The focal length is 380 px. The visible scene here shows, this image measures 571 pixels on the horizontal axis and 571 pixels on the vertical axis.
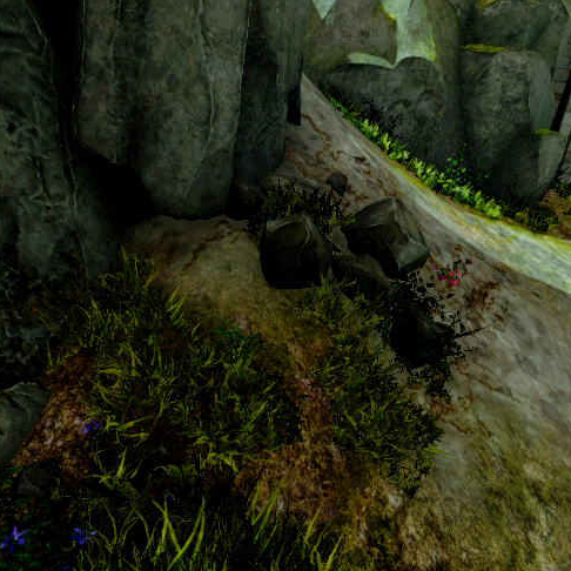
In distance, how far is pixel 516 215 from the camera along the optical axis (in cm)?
1033

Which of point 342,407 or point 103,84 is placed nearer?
point 342,407

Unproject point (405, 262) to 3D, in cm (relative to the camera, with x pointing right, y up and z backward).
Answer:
(156, 30, -481)

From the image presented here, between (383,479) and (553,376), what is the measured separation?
330 cm

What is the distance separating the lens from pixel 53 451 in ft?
8.52

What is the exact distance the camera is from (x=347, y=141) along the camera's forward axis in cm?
690

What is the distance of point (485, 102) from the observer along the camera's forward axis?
10.3 meters

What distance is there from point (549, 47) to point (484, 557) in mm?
13439

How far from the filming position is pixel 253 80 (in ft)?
15.4

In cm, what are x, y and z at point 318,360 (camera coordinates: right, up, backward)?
(33, -72, -366)

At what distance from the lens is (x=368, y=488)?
3001mm

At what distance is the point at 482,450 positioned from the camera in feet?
11.9

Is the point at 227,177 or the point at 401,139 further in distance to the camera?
the point at 401,139

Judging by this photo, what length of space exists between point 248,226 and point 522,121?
1019cm

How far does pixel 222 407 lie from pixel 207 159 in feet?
7.72

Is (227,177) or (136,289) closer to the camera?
(136,289)

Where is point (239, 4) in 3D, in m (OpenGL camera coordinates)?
(-0.44, 2.68, -3.55)

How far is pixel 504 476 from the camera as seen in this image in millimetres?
3507

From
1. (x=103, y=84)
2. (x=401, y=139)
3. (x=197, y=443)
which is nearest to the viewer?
(x=197, y=443)

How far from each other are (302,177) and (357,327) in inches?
104

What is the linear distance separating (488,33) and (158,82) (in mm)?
10971

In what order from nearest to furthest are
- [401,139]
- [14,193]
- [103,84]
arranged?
[14,193], [103,84], [401,139]

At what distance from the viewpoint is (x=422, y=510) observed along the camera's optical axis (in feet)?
9.99
